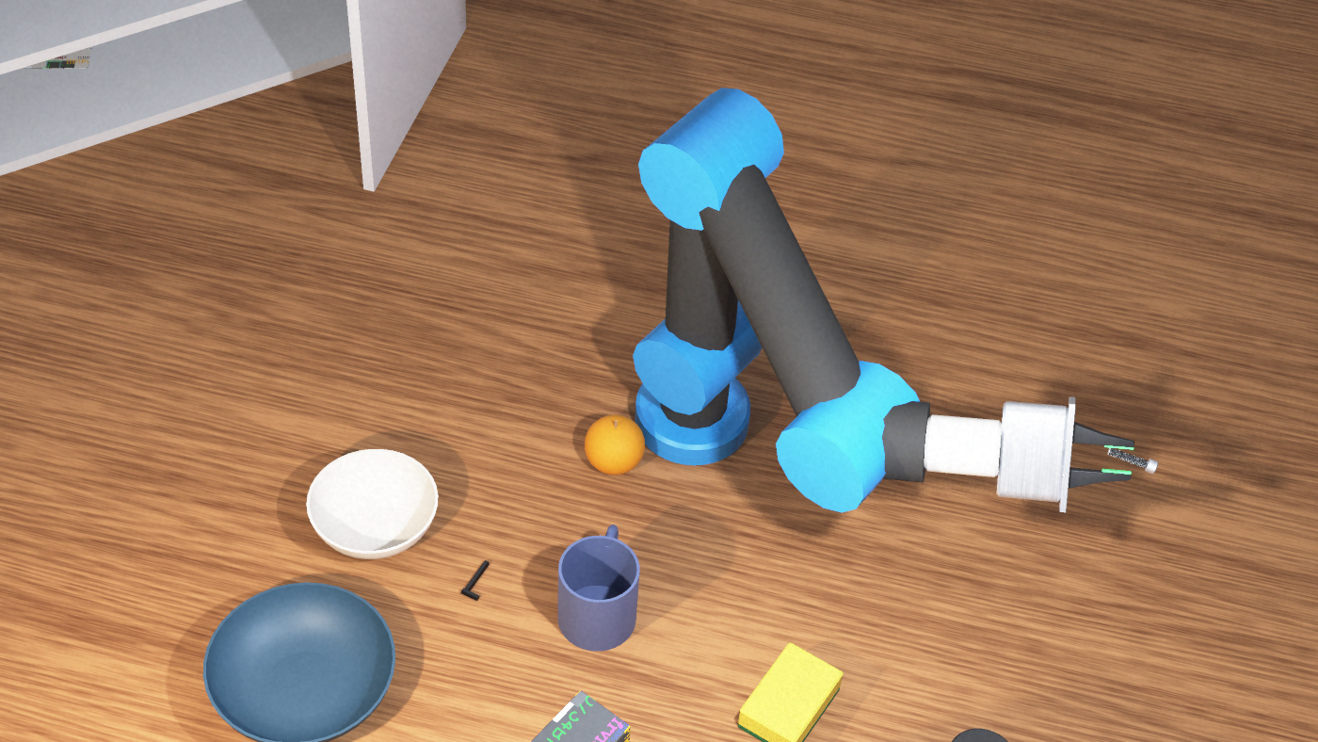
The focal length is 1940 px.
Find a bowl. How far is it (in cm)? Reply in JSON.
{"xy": [299, 664], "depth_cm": 195.4}
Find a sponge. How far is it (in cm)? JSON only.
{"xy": [790, 697], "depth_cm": 192.4}
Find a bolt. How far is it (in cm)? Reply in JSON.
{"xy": [1148, 464], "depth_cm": 176.1}
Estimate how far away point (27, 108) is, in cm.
245.2
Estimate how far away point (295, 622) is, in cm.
197.4
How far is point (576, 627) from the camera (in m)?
1.963
